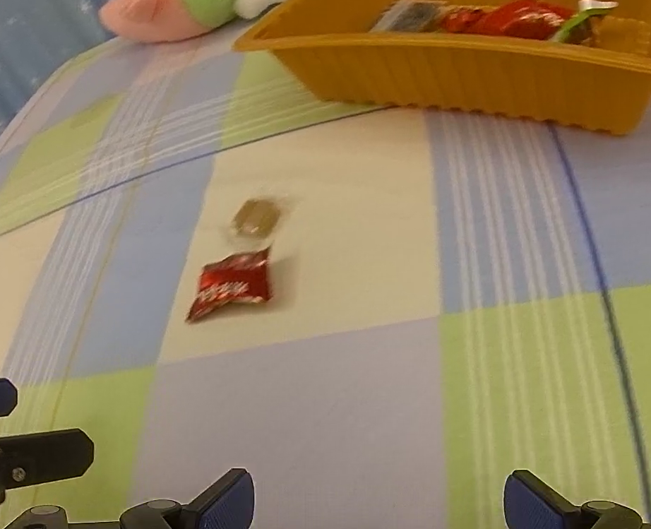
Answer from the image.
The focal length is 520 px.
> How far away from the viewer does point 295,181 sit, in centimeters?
32.1 cm
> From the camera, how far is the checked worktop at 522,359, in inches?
7.8 in
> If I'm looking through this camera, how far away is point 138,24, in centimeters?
54.3 cm
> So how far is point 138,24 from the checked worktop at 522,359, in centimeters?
55.6 cm
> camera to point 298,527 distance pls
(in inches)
7.3 in
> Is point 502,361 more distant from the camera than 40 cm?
no
